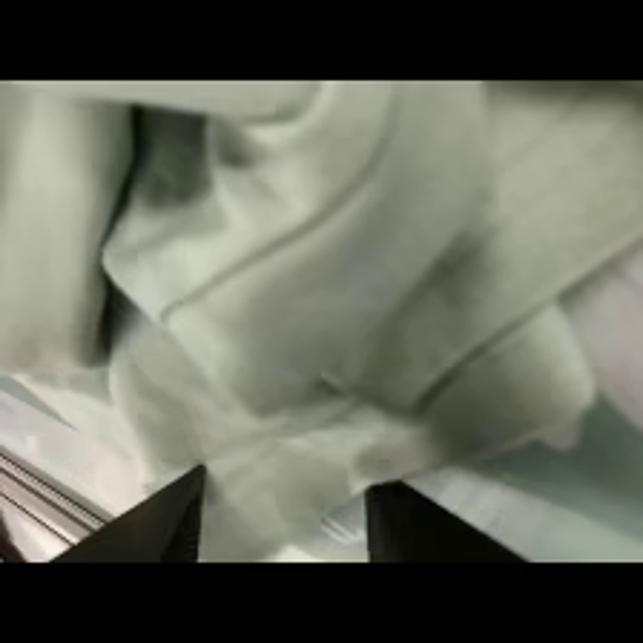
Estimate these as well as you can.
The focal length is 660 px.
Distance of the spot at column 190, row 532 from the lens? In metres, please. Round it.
0.17
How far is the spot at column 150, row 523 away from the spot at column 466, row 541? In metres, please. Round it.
0.07
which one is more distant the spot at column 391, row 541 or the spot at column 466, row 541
spot at column 391, row 541
